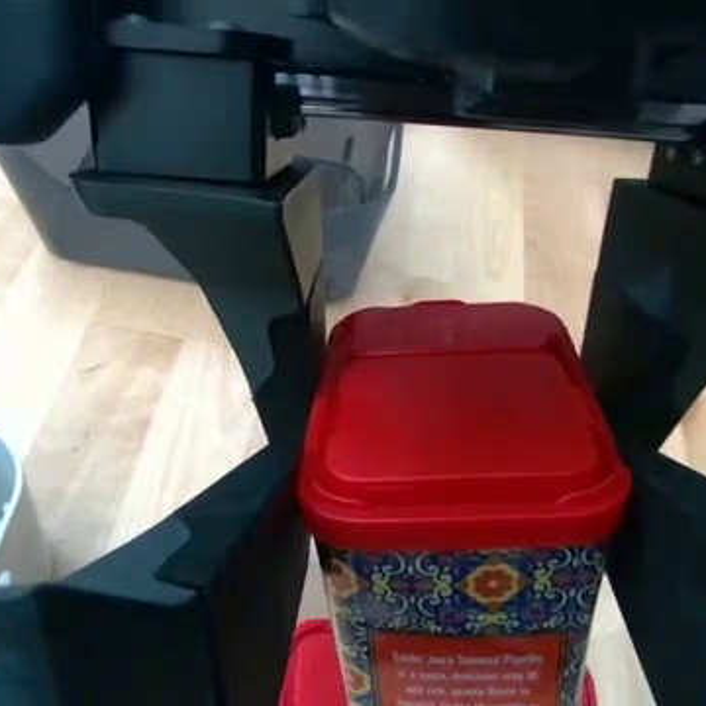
### When the red-lidded spice tin @ column 461, row 471 is moved to the lid, does it go right or left in the photo?
Left.

### Estimate the width of the lid: is it above 9.4 centimeters?
No.

